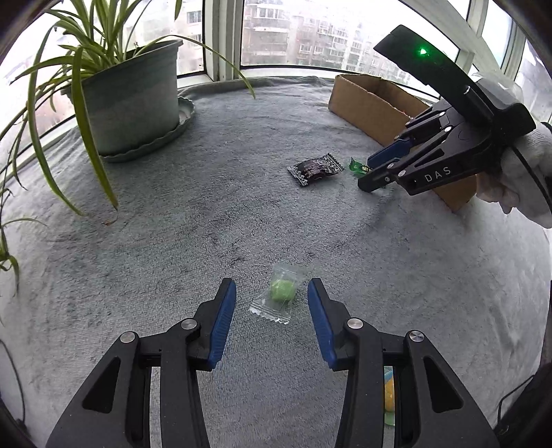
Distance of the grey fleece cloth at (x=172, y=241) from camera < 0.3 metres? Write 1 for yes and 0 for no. 1
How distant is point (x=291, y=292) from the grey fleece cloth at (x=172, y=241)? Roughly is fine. 0.10 metres
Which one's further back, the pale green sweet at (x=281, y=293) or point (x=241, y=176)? point (x=241, y=176)
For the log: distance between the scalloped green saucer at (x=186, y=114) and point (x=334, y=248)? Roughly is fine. 0.25 metres
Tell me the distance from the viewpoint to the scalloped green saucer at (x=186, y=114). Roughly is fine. 0.24 metres
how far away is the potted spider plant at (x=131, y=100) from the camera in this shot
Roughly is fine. 0.14 metres
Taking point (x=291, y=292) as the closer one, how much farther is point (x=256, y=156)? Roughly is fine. 0.08 metres
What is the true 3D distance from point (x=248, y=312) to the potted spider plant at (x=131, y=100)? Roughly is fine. 0.21 metres
